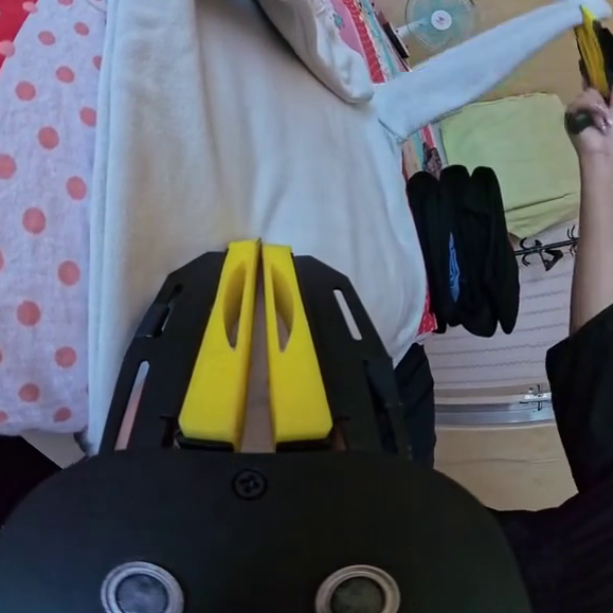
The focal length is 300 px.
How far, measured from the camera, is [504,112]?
6.593ft

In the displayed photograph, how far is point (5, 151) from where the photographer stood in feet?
0.223

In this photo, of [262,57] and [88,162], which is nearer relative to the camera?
[88,162]

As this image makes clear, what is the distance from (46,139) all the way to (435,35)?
206.7 cm

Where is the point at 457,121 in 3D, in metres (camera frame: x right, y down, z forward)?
(1.452, -1.598, 2.201)

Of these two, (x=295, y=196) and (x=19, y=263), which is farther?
(x=295, y=196)

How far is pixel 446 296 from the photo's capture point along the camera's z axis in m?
0.703

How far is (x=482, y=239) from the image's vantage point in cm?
69.5

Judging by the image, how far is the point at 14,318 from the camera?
8.4cm

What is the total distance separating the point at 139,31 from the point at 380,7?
7.073ft

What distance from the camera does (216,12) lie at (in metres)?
0.170

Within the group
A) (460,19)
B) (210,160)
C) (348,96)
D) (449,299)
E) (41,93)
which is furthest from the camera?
(460,19)

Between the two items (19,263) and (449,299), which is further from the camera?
(449,299)

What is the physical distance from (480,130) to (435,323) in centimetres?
243.8

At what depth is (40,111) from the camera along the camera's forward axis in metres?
0.077

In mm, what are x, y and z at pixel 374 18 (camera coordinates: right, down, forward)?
(409, -1413, 1031)

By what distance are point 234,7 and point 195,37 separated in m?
0.110

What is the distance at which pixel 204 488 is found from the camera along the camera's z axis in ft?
0.166

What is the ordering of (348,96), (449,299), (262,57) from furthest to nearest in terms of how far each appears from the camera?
(449,299) > (348,96) > (262,57)

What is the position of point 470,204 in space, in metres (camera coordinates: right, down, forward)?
(0.447, -0.250, 0.707)

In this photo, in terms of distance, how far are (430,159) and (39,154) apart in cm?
128.5

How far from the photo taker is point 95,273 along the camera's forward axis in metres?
0.109

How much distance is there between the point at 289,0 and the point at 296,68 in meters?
0.108
